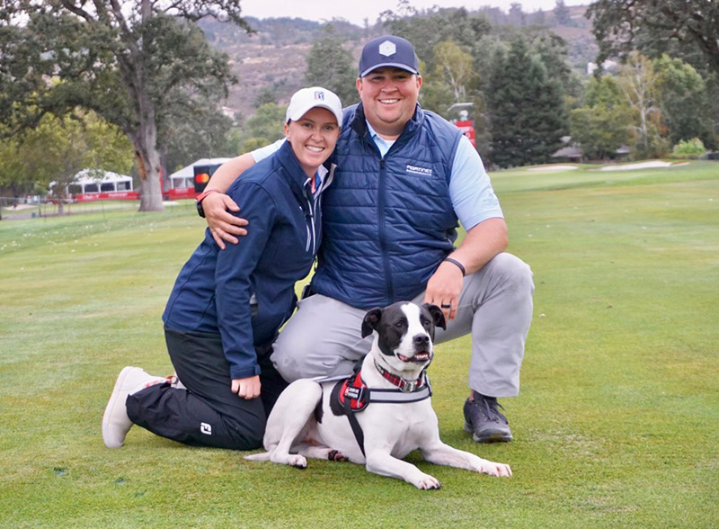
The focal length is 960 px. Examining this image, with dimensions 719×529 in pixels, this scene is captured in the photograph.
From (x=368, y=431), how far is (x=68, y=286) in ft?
33.2

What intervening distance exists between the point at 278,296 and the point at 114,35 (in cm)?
4013

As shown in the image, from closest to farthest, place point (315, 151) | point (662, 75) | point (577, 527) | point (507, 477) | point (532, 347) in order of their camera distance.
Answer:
1. point (577, 527)
2. point (507, 477)
3. point (315, 151)
4. point (532, 347)
5. point (662, 75)

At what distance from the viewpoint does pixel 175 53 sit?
144 feet

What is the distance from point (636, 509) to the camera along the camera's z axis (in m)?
3.47

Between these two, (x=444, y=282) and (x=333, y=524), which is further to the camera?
(x=444, y=282)

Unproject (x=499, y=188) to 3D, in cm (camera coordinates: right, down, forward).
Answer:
(631, -343, 4341)

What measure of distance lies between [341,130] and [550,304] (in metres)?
4.66

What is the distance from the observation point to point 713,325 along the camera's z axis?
7691mm

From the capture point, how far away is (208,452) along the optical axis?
467 cm

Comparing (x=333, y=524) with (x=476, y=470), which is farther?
(x=476, y=470)

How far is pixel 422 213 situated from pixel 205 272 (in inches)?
45.1

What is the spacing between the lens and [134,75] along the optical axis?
45.3m

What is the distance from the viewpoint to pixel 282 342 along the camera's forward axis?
4973 mm

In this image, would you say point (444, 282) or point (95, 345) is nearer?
point (444, 282)

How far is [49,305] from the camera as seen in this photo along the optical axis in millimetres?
11281

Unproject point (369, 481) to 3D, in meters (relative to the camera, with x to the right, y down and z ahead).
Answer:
(0.04, 0.91, 4.03)

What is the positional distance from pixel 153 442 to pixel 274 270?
3.78 feet

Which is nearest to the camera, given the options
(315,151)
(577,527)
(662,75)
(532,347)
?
(577,527)

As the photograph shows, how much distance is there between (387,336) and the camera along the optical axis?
4098mm

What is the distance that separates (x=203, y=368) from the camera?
15.9ft

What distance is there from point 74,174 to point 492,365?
67.2 metres

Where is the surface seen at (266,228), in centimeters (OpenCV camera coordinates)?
(-44, -17, 459)
